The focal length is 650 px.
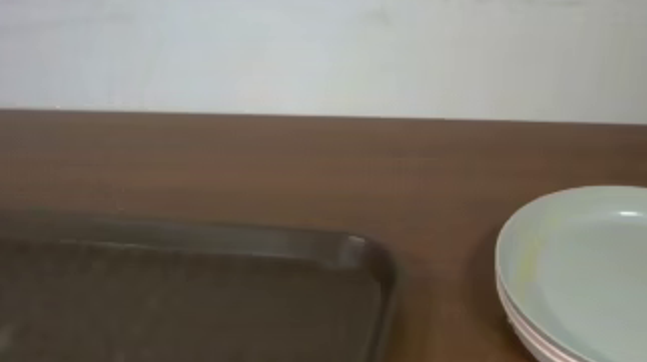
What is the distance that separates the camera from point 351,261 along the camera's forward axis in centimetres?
42.0

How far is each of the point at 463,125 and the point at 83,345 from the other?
14.64 inches

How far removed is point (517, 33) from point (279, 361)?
14.54 inches

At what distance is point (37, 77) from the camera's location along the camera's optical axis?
68.3cm

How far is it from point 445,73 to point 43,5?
0.37m

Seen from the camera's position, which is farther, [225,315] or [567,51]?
[567,51]

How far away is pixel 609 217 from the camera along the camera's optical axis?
0.41 metres

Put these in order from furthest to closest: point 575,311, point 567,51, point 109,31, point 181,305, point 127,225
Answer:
point 109,31, point 567,51, point 127,225, point 181,305, point 575,311

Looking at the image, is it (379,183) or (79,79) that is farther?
(79,79)

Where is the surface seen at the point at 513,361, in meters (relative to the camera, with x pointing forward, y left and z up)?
(0.330, -0.100, -0.095)

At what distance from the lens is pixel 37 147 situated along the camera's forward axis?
24.34 inches

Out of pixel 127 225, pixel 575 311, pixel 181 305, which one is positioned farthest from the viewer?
pixel 127 225

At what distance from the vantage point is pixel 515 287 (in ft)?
1.16

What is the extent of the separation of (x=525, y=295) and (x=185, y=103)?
16.49 inches

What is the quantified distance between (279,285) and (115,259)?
0.11m

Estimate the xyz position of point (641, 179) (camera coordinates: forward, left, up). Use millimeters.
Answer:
(487, -255, 2)

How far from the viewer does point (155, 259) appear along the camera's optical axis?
443 mm

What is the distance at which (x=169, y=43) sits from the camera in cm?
63.7

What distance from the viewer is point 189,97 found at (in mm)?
662

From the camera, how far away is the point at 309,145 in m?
0.58

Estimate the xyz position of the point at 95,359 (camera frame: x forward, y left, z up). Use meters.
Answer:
(0.365, 0.117, -0.094)

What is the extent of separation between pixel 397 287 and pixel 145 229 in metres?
0.18

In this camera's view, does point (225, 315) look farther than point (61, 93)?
No
